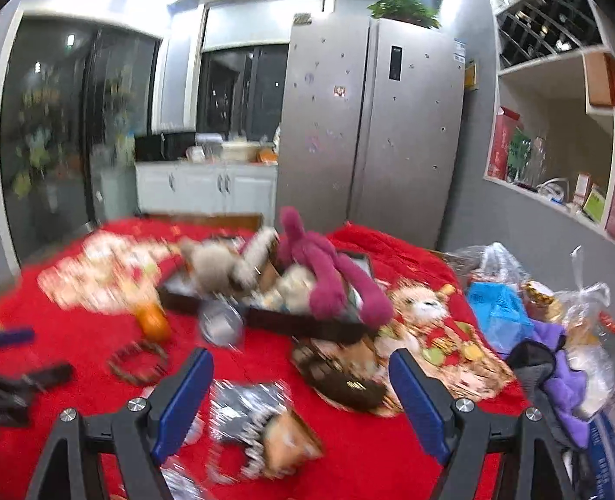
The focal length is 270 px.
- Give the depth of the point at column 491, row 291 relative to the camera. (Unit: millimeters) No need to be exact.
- I'd estimate 384 millimeters.
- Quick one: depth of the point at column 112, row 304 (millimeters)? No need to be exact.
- Around 333 millimeters.
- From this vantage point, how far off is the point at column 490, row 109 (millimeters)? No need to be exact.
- Around 870 millimeters.
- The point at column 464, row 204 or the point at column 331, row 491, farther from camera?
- The point at column 464, row 204 sits farther back.
